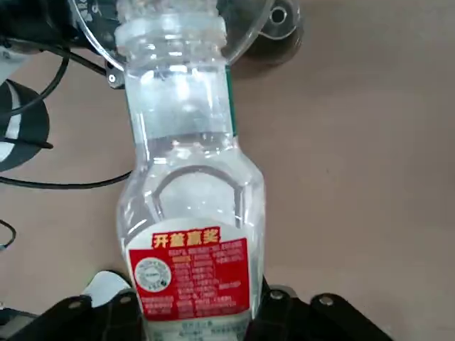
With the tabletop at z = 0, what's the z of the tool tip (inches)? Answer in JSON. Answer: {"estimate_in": 15.4}
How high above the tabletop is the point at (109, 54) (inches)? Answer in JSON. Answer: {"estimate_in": 13.7}
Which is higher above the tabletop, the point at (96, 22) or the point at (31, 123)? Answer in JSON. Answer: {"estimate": "point at (96, 22)"}
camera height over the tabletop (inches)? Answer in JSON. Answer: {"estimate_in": 20.1}
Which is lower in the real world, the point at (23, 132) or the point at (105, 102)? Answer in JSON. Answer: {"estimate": "point at (105, 102)"}
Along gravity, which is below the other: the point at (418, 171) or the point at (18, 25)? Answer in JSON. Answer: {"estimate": "point at (418, 171)"}
